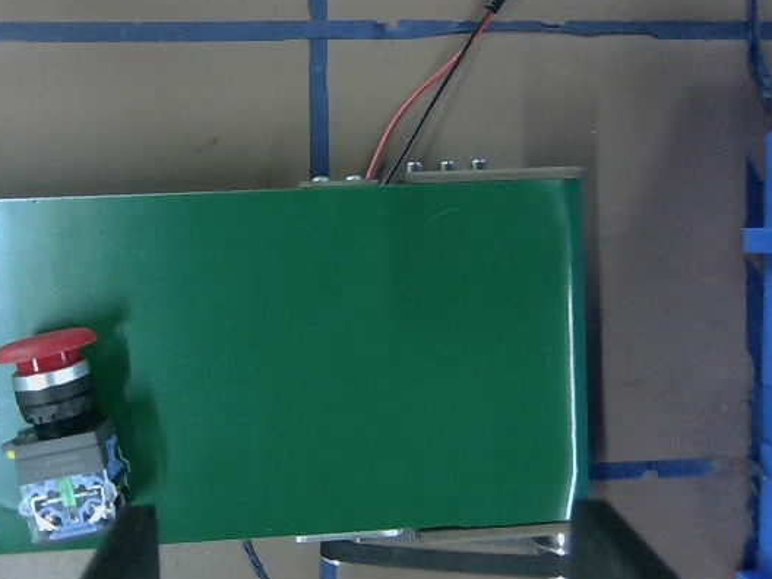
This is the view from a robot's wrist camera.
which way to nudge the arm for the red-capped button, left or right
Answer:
Left
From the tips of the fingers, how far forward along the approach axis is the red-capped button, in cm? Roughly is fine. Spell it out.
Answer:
Eleven centimetres
